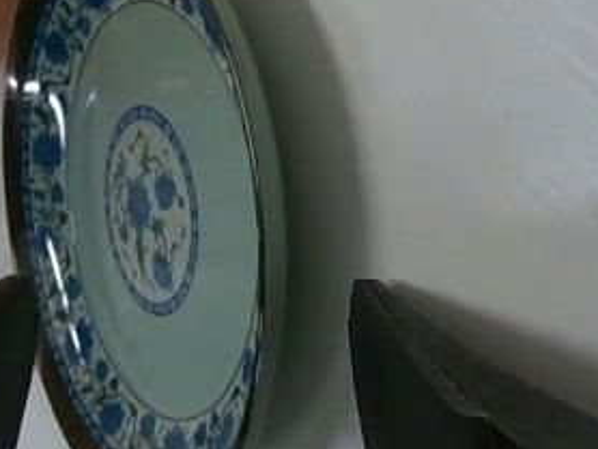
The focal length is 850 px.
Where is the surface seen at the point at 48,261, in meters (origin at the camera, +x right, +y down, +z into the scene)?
(-0.078, 0.011, 0.259)

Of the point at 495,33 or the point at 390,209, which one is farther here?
the point at 390,209

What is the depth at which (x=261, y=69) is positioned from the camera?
0.171 meters

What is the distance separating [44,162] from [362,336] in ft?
0.499

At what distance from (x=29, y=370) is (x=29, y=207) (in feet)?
0.426

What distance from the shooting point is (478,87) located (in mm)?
125

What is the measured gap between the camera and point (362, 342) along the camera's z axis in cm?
13.7

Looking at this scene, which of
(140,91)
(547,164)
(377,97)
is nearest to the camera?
(547,164)

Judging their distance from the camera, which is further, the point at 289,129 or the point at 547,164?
the point at 289,129

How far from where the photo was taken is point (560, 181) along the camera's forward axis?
0.380ft

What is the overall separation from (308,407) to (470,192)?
0.206 ft

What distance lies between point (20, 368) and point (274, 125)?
2.69 inches

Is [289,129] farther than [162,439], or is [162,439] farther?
[162,439]

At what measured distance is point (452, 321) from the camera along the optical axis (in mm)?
135

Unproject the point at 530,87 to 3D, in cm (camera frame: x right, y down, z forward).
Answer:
(3.2, -1.9, 11.8)

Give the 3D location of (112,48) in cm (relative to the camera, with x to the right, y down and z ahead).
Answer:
(-4.9, -4.6, 21.7)

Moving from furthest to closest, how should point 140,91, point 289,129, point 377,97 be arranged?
point 140,91 > point 289,129 > point 377,97

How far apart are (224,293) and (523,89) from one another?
0.291 ft

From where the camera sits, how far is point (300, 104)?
0.161m

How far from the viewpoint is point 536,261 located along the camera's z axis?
0.396ft

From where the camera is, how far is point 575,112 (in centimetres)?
11.3

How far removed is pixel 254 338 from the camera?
0.159m
